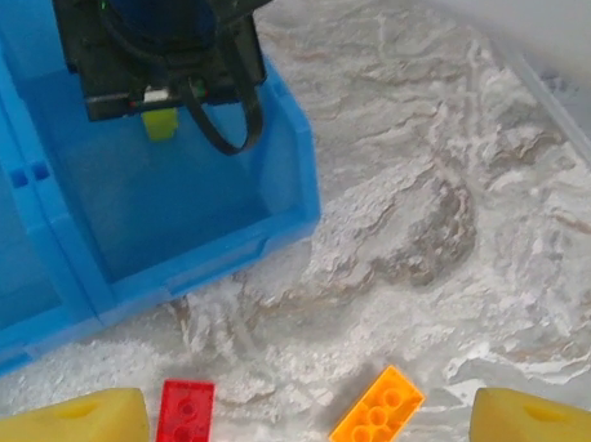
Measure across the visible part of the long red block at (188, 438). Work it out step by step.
Actual span ~ 3.1 cm
Edge pixels: (157, 435), (208, 441)
Apparent span = sqrt((208 - 157)**2 + (441 - 435)**2) = 51 px
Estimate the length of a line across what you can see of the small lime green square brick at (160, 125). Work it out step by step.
Actual span ~ 2.5 cm
Edge pixels: (145, 125), (177, 125)
Apparent span = 177 - 145 = 32 px
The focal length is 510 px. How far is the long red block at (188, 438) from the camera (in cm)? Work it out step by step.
Depth = focal length * actual span / apparent span = 510 * 3.1 / 51 = 31.0 cm
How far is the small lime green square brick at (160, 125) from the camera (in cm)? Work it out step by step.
Depth = focal length * actual span / apparent span = 510 * 2.5 / 32 = 39.8 cm
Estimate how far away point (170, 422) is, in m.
0.305
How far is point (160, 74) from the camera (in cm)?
24.9
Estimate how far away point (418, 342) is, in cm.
37.3
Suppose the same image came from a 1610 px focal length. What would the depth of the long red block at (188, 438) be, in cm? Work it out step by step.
Depth = focal length * actual span / apparent span = 1610 * 3.1 / 51 = 97.9 cm
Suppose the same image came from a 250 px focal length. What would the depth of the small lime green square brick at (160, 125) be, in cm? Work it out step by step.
Depth = focal length * actual span / apparent span = 250 * 2.5 / 32 = 19.5 cm
